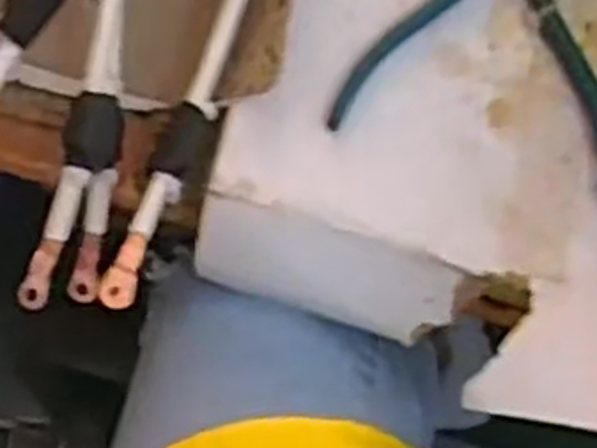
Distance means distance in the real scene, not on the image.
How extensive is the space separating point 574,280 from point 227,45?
17.9 centimetres

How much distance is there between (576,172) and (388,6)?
0.115 metres

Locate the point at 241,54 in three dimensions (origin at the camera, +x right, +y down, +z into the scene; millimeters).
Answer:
(-25, -74, 504)

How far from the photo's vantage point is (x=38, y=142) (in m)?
0.517

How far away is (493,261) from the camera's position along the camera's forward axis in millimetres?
476

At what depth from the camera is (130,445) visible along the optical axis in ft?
1.664

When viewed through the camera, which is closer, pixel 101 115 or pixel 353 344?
pixel 101 115

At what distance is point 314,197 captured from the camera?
479 millimetres

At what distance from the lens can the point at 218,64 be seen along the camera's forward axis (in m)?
0.489

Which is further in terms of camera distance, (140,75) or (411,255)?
(140,75)

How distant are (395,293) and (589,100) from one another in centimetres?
12.2

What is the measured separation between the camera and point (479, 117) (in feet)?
1.650

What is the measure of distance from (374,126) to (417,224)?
49 mm

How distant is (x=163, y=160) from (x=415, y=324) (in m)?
0.130

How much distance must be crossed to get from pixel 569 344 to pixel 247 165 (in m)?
0.155

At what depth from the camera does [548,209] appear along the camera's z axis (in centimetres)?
48.5

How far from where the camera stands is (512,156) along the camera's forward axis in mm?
495

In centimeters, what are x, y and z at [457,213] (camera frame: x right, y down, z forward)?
(6.8, -0.4, 48.2)

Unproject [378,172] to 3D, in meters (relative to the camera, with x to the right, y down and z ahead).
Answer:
(0.034, -0.022, 0.487)

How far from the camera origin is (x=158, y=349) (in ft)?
1.707
